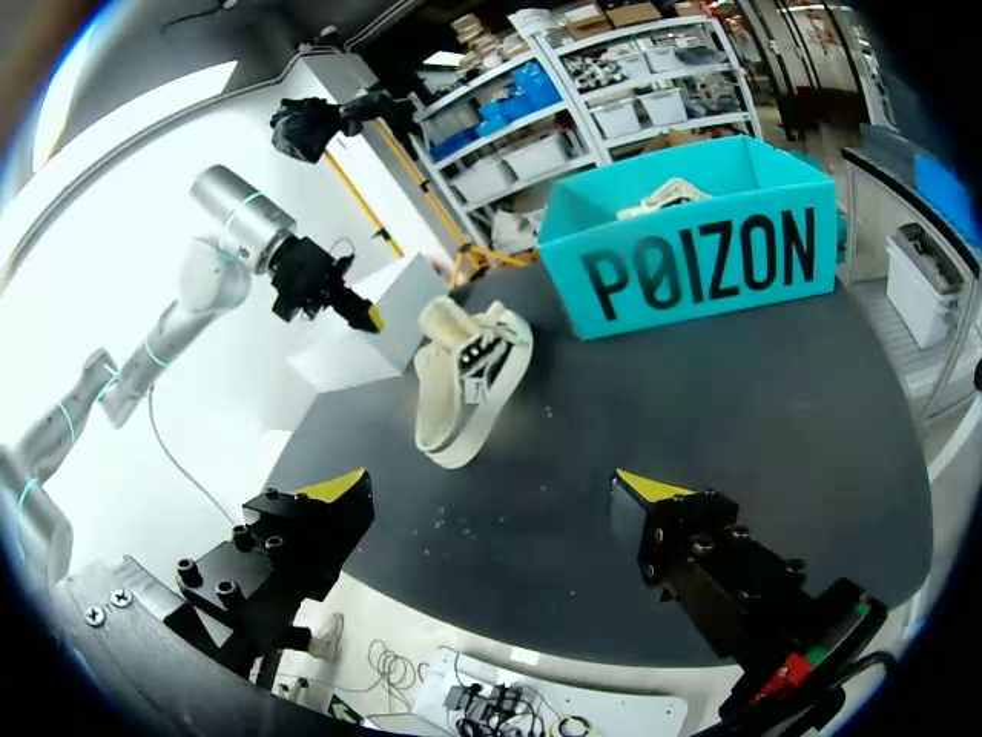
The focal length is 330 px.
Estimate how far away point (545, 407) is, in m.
0.40
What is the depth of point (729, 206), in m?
0.24
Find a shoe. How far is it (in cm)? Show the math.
Position in the image: (468, 376)
Endpoints: (456, 468), (479, 313)
Span in the image = √((479 − 456)² + (468 − 313)²) = 157 px
Real span ≈ 21.1 cm
Distance from the camera = focal length × real span / span in the image = 330 × 21.1 / 157 = 44.4 cm
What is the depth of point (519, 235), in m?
2.69
